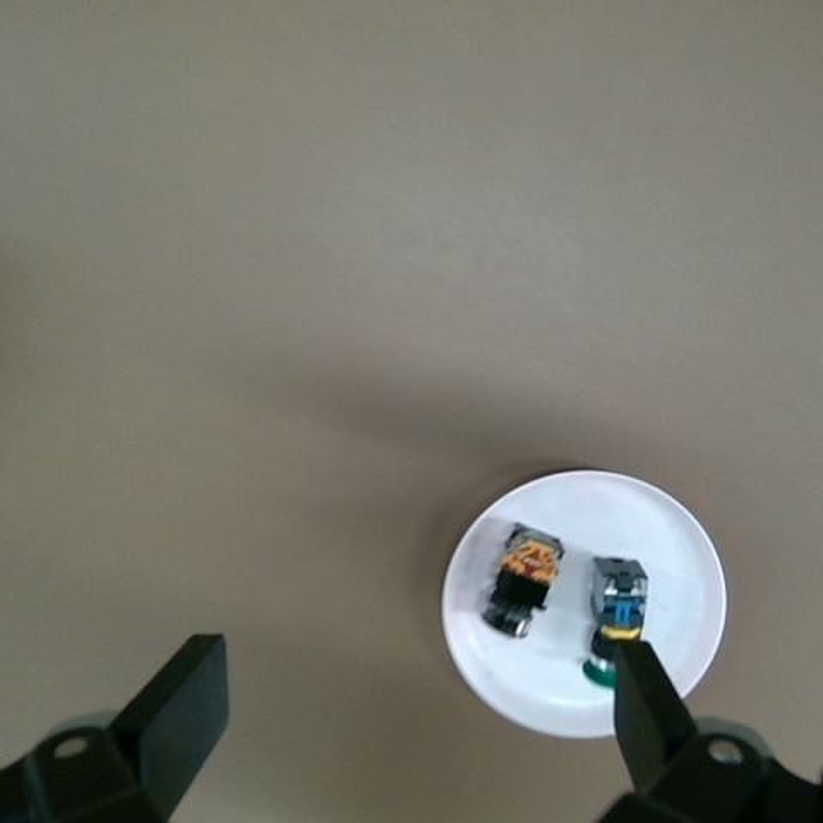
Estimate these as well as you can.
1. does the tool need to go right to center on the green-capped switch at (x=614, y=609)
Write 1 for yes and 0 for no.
1
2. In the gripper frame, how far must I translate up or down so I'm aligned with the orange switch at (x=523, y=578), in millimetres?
73 down
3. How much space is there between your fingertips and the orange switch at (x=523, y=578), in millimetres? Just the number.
262
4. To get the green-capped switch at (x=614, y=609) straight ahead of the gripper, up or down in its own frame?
down
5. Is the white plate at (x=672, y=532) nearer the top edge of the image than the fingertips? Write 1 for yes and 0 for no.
1
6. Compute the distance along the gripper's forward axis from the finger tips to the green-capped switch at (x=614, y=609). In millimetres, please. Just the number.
246
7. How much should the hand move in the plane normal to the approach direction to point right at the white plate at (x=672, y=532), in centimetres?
14.8 right / 5.0 down
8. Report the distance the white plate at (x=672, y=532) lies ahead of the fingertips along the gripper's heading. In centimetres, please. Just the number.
27.1
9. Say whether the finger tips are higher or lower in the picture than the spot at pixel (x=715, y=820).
higher
